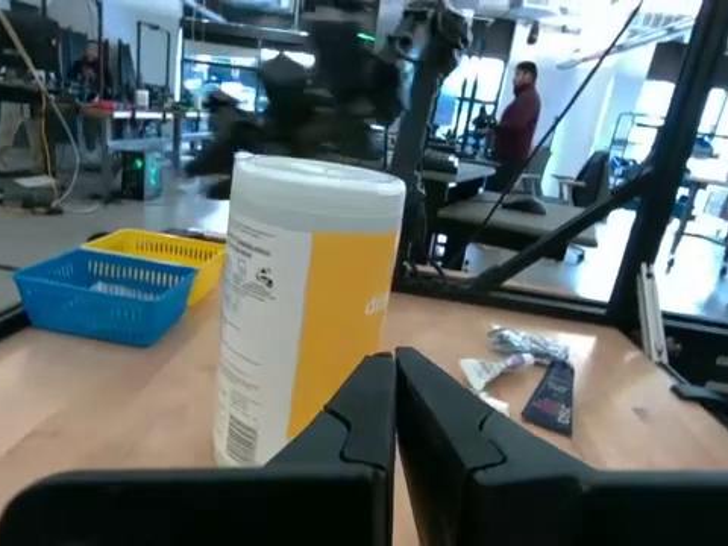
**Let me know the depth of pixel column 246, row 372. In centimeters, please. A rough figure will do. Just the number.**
30

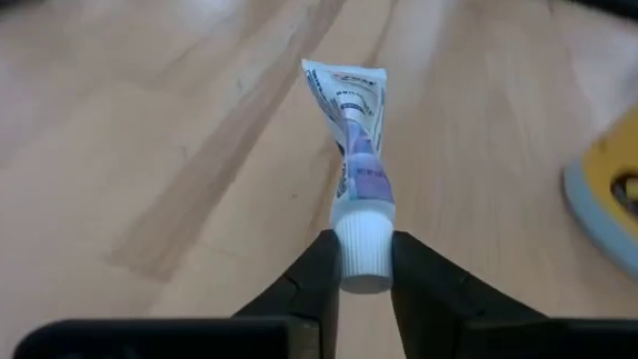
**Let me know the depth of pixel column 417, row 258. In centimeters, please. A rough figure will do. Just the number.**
8

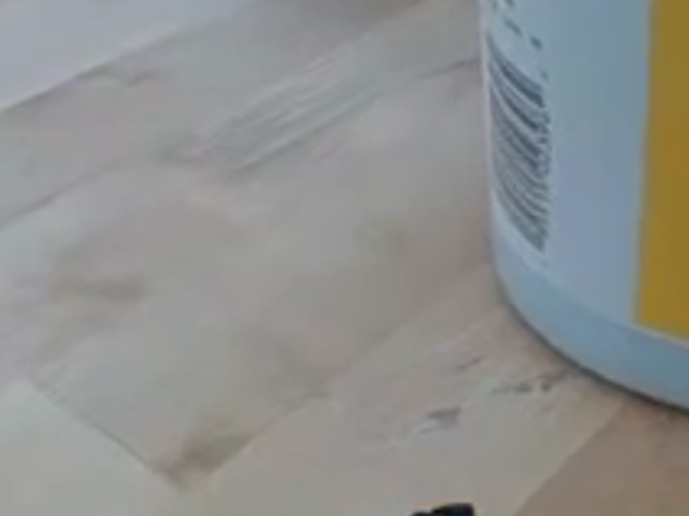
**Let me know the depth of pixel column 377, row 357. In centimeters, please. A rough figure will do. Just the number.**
20

